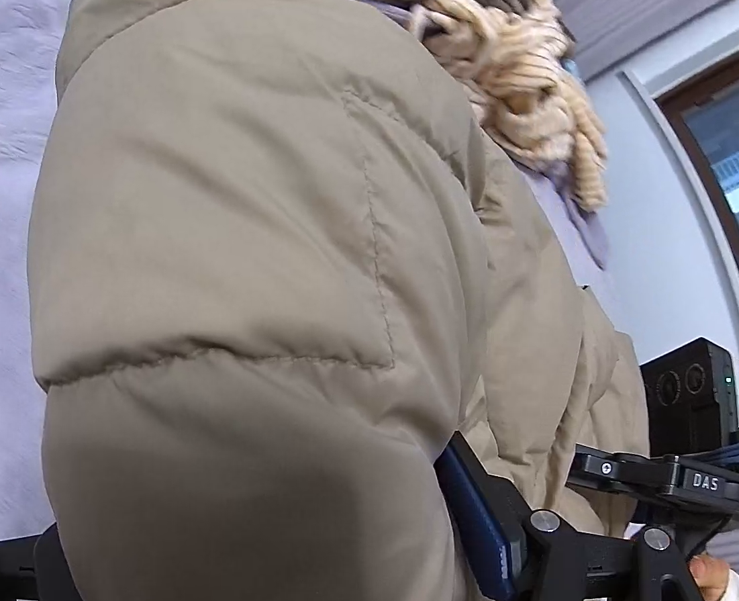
<question>Determine the distance from the puffy jacket at <254, 287> to the spot at <325, 205>. I need it in centimetres. Tell me briefly.</question>
<answer>roughly 2.1 centimetres</answer>
<question>Work out how far the puffy jacket at <254, 287> is from the camera's viewpoint. I need it in centimetres. Tell me briefly.</question>
<answer>I'd say 6.7 centimetres.</answer>
<question>Need depth of the spot at <325, 205> from the camera. I need it in centimetres. Tell me briefly.</question>
<answer>7.6 centimetres, roughly.</answer>
<question>whats closer to the camera the spot at <548, 77> or the spot at <259, 175>
Tell me briefly.</question>
<answer>The spot at <259, 175>.</answer>
